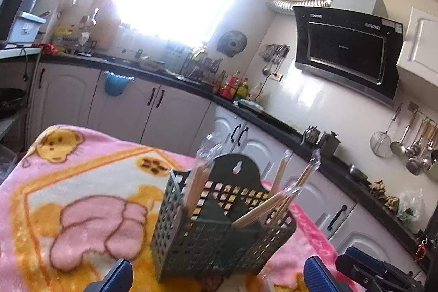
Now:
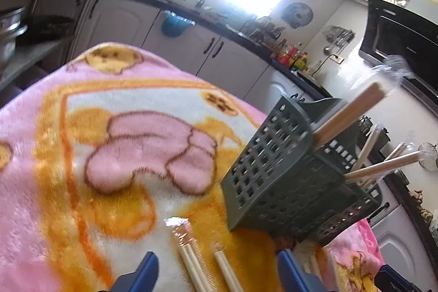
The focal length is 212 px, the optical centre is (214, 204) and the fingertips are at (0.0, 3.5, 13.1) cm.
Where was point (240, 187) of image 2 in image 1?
[158, 248]
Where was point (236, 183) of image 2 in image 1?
[156, 245]
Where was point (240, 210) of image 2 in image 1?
[160, 266]
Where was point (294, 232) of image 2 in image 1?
[217, 272]
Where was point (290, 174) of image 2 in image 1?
[179, 238]
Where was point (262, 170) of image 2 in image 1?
[165, 235]
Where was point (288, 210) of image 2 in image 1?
[199, 259]
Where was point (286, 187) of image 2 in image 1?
[183, 245]
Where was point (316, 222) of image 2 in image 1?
[234, 260]
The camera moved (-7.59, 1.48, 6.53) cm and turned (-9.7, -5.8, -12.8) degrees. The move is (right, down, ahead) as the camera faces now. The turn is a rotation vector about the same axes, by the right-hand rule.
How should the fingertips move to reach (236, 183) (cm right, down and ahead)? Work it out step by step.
Match in image 1: (156, 245)
Lens distortion: small
Corrected for the turn = (156, 245) rotated by (9.7, 5.8, 12.8) degrees = (176, 197)
Shift in x = 176 - 236 = -60 px
Pixels from centre = 176 - 214 = -38 px
Depth = (focal length * move right - pixels from centre * move ahead) / shift = (212 * (-7.59) - (-38) * 6.53) / (-60) = (-1609.08 - (-248.14)) / (-60) = -1360.94 / (-60) = 22.7 cm
Right of the camera = (x - centre x) * depth / focal length = (236 - 214) * 22.7 / 212 = 2.4 cm
Down from the camera = (y - centre y) * depth / focal length = (183 - 204) * 22.7 / 212 = -2.2 cm
Offset = (right, down, depth) - fingertips = (2.4, -2.2, 22.7) - (0.0, 3.5, 13.1) = (2.4, -5.7, 9.6) cm
Between the fingers? no
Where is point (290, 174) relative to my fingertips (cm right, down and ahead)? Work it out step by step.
Match in image 1: (179, 238)
Lens distortion: small
Corrected for the turn = (179, 238) rotated by (9.7, 5.8, 12.8) degrees = (198, 196)
Shift in x = 198 - 290 = -92 px
Pixels from centre = 198 - 214 = -16 px
Depth = (focal length * move right - pixels from centre * move ahead) / shift = (212 * (-7.59) - (-16) * 6.53) / (-92) = (-1609.08 - (-104.48)) / (-92) = -1504.6 / (-92) = 16.4 cm
Right of the camera ~ 6.1 cm
Down from the camera ~ -2.4 cm
Offset = (right, down, depth) - fingertips = (6.1, -2.4, 16.4) - (0.0, 3.5, 13.1) = (6.1, -5.9, 3.3) cm
Between the fingers? no
